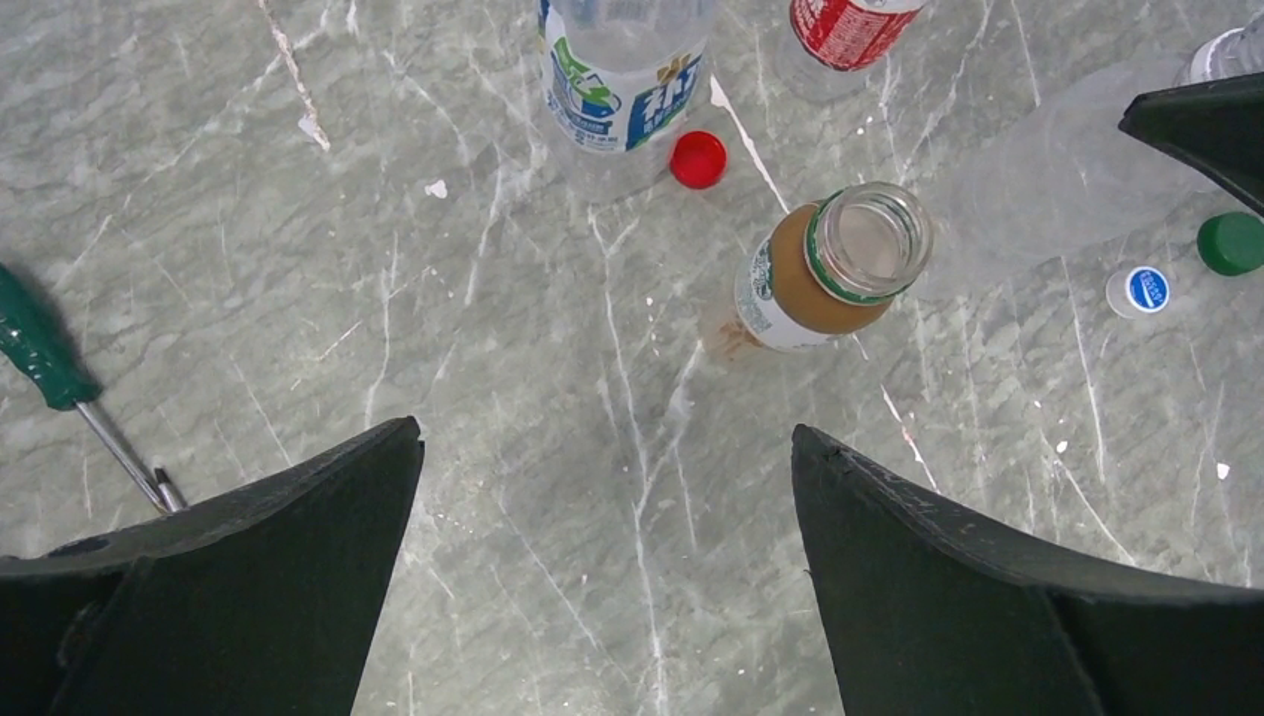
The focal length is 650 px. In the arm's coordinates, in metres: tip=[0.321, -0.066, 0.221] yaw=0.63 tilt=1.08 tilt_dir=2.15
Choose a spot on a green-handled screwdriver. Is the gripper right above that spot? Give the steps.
Green-handled screwdriver: at (33, 336)
Spot straight below the gripper: (584, 465)
Error right in the picture ≈ -0.275 m
Error up in the picture ≈ 0.058 m
Picture right, in the arm's axes = (cos(yaw), sin(yaw)) = (cos(0.63), sin(0.63)) = (0.808, 0.589)
Picture up, in the arm's axes = (-sin(yaw), cos(yaw)) = (-0.589, 0.808)
Move = error right × picture right + error up × picture up = -0.275 × (0.808, 0.589) + 0.058 × (-0.589, 0.808) = (-0.256, -0.115) m
Goal = tip + move = (0.321, -0.066) + (-0.256, -0.115) = (0.065, -0.181) m
Distance to move = √((-0.256)² + (-0.115)²) = 0.281 m
Lined up (within 0.02 m)? 0.281 ≥ 0.02, so no
